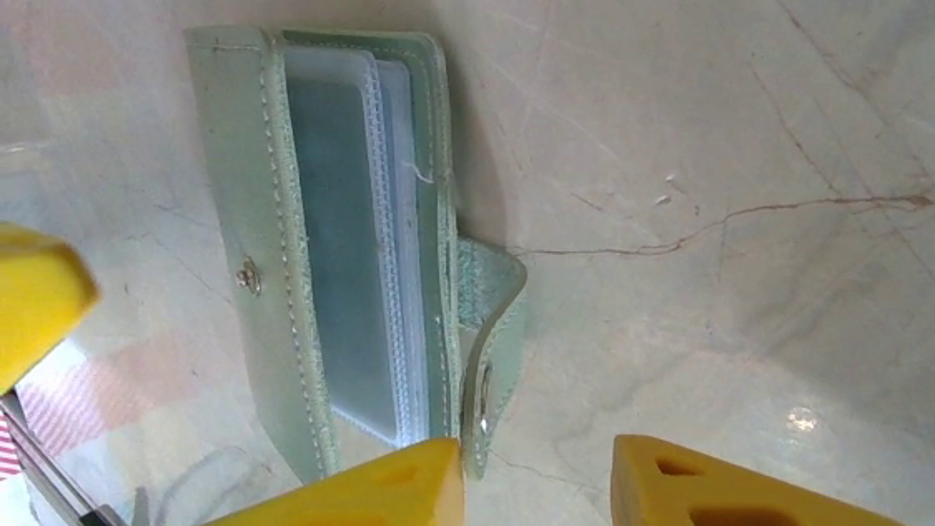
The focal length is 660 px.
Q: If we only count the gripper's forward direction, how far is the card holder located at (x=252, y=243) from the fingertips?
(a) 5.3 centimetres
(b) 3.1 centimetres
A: (a)
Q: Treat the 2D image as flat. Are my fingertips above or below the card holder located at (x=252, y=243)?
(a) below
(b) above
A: (a)
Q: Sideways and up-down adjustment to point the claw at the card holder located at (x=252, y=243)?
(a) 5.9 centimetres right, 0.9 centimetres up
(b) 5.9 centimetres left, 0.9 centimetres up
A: (b)
